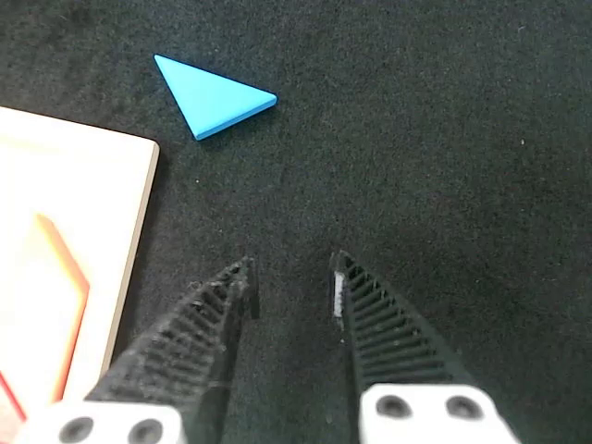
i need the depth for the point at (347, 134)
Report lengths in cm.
16.9 centimeters
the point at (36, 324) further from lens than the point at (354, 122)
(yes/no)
no
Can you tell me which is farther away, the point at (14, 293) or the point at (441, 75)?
the point at (441, 75)
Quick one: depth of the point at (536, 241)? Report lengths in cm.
17.1 centimeters
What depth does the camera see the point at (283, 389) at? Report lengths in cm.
15.5 centimeters
